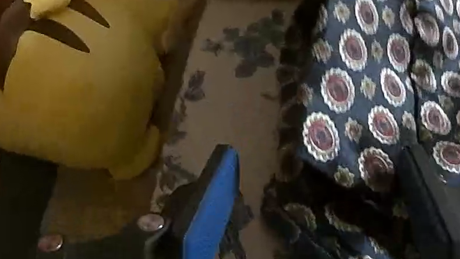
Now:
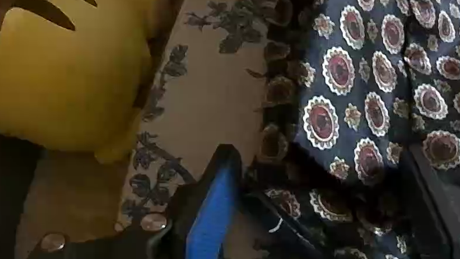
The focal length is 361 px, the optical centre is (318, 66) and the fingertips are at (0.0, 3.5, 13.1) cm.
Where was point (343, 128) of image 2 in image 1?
[344, 140]
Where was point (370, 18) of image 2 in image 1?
[374, 39]
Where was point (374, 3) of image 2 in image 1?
[378, 24]
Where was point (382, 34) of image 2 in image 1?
[387, 54]
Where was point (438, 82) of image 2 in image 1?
[443, 98]
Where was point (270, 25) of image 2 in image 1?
[282, 49]
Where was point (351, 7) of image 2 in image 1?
[352, 32]
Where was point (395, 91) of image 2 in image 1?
[403, 105]
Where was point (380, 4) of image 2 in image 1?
[385, 25]
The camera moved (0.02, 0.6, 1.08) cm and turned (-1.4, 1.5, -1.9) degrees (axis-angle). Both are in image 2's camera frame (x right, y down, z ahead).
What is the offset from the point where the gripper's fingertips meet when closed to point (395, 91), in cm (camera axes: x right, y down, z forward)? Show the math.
Same point in image 1: (403, 105)
Lens distortion: too large to triangulate
Depth by eye ~ 14.1 cm
Right of the camera = (x - centre x) * depth / focal length = (395 - 318) * 14.1 / 361 = 3.0 cm
Down from the camera = (y - centre y) * depth / focal length = (91 - 66) * 14.1 / 361 = 1.0 cm
Offset = (right, down, depth) - fingertips = (3.0, 1.0, 14.1) - (0.0, 3.5, 13.1) = (3.0, -2.5, 1.0) cm
Between the fingers? no
